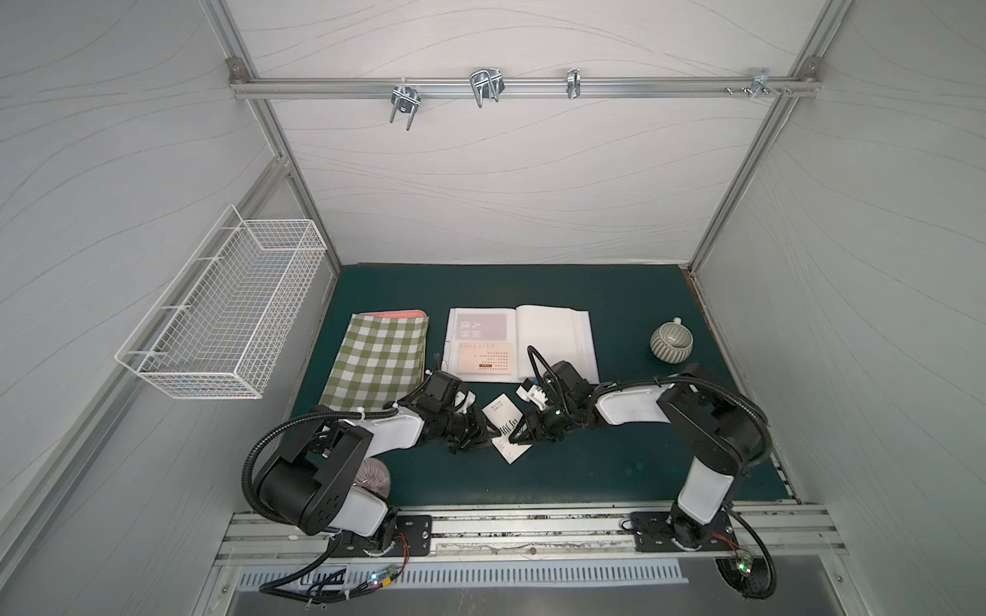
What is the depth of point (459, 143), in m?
0.93
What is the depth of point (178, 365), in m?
0.62
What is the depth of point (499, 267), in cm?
125.9
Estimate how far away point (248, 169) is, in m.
0.83
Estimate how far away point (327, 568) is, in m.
0.73
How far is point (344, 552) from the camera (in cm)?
73.3
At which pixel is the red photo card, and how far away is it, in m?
(469, 327), 1.066 m
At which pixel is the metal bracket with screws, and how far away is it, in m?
(761, 82), 0.775 m
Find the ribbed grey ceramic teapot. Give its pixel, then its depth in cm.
(672, 342), 103.7 cm
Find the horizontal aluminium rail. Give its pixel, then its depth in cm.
(238, 88), 78.2 cm
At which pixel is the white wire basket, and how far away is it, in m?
(219, 329), 0.691 m
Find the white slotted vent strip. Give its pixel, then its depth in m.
(660, 572), 0.718 m
